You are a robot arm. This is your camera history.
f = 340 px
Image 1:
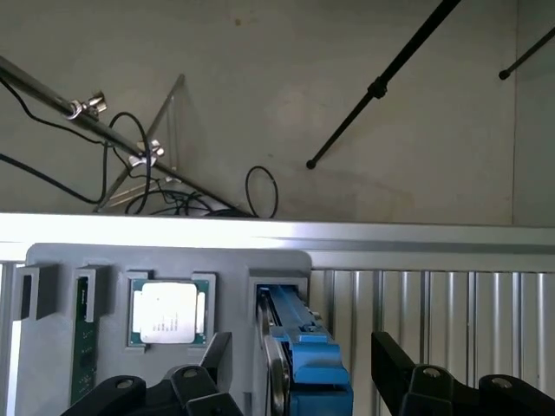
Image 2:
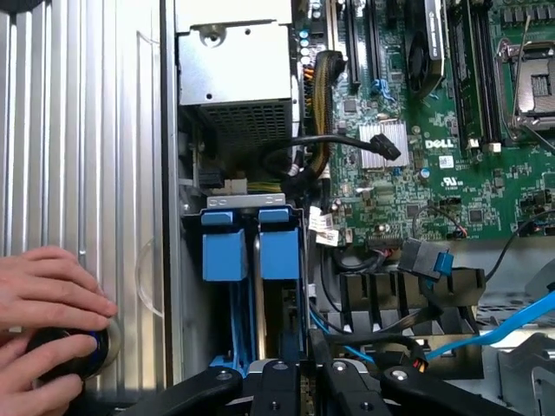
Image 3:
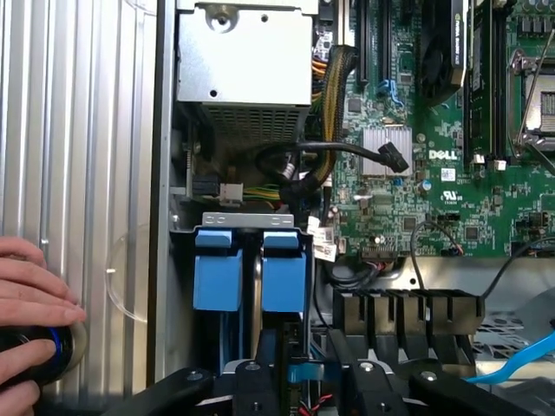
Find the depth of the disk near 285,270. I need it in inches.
Close to 6.6 in.
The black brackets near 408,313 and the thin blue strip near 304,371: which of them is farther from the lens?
The farther one is the black brackets.
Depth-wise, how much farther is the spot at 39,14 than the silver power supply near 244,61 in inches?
The gap is 6.6 in.
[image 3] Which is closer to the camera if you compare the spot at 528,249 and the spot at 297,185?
The nearer one is the spot at 297,185.
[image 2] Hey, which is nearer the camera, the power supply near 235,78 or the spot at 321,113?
Looks like the power supply near 235,78.
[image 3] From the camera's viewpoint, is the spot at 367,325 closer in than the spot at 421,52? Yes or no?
yes
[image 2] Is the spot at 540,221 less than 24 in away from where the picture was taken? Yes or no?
yes
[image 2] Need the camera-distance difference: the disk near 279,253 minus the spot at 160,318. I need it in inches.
Approximately -6.5 in.
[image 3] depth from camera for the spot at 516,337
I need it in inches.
Looks like 10.9 in.
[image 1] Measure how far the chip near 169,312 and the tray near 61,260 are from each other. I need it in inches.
That's roughly 3.5 in.
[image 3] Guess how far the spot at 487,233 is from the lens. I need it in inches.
The depth is 12.3 in.
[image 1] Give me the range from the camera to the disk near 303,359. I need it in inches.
4.2 in.
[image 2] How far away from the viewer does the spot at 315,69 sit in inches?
It's roughly 10.2 in from the lens.
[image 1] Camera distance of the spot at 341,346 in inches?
Roughly 10.6 in.
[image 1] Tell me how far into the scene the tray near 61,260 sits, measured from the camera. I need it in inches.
It's about 9.7 in away.
